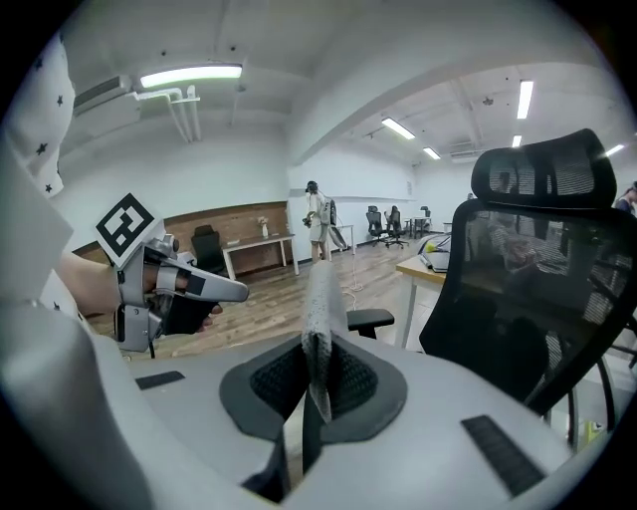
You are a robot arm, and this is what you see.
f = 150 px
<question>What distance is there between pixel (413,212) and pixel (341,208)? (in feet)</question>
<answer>Around 12.4 feet.</answer>
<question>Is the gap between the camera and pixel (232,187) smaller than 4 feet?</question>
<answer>nope</answer>
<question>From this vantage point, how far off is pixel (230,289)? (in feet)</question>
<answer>Looks like 0.5 feet.</answer>
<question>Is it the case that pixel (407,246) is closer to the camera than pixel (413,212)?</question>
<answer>yep</answer>
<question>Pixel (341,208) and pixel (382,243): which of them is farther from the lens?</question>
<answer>The more distant is pixel (382,243).</answer>
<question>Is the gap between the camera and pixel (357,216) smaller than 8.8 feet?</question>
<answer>nope</answer>
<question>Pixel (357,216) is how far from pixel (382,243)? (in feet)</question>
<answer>Just about 4.0 feet.</answer>
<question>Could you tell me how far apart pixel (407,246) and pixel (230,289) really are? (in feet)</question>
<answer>I get 14.7 feet.</answer>
